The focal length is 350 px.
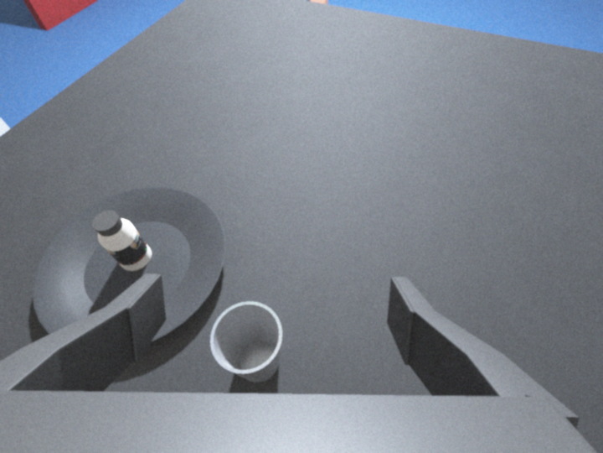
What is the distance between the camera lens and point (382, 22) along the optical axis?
858 mm

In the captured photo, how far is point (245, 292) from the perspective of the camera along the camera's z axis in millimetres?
462

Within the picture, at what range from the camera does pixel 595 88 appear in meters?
0.69

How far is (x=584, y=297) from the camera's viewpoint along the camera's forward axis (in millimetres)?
446

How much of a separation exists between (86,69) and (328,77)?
2.27 metres

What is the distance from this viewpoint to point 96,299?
1.500ft

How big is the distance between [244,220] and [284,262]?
9.6 centimetres

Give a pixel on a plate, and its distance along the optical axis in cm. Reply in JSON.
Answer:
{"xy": [99, 278], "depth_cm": 47.4}

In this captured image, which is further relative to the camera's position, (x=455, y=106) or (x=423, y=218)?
(x=455, y=106)

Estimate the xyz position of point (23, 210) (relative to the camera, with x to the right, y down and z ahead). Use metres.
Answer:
(-0.436, -0.024, 0.550)

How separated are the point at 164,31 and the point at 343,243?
2.410 ft

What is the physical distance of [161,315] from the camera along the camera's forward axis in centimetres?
15.0

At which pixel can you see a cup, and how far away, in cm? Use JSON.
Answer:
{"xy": [248, 341], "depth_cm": 41.3}

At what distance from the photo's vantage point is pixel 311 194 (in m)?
0.55

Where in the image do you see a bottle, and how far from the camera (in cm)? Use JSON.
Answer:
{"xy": [121, 241], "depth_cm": 43.1}

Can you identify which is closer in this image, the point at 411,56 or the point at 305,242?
the point at 305,242

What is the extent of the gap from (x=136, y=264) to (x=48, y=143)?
0.35 metres

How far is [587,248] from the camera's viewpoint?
1.592ft

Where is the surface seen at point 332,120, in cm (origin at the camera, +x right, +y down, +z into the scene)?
(5.7, -19.8, 65.4)

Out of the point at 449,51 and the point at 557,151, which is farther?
the point at 449,51
